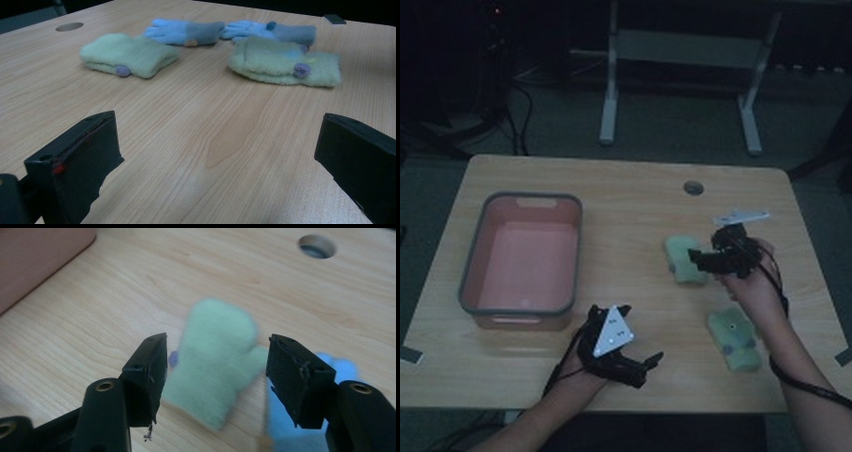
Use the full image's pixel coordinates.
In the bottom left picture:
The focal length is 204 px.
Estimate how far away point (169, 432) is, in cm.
16.8
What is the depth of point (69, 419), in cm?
6.3
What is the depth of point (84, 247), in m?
0.269
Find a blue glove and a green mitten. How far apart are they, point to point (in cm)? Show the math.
Blue glove: at (299, 433), depth ≈ 15.8 cm
Green mitten: at (212, 368), depth ≈ 17.5 cm
Gap across the image ≈ 8.3 cm
Depth gap = 17.5 - 15.8 = 1.7 cm
Straight-line distance = sqrt(gap across the image^2 + depth gap^2) = sqrt(8.3^2 + 1.7^2) = 8.5 cm
